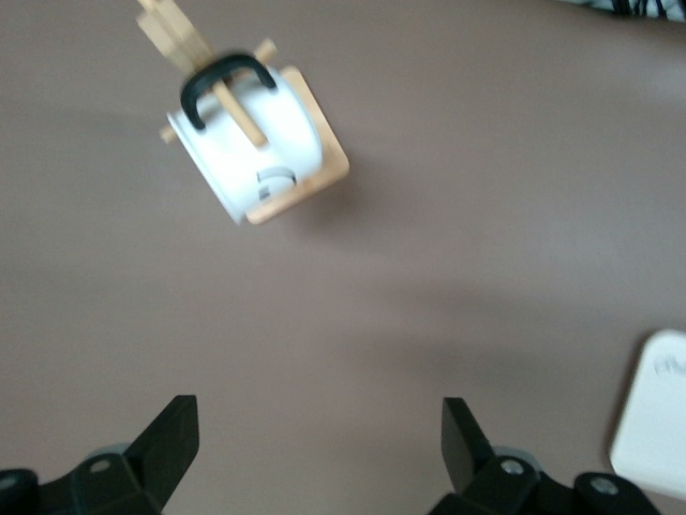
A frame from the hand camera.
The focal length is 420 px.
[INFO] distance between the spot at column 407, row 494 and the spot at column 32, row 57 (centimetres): 82.8
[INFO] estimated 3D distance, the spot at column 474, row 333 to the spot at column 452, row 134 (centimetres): 28.2
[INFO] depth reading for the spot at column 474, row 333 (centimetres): 59.3
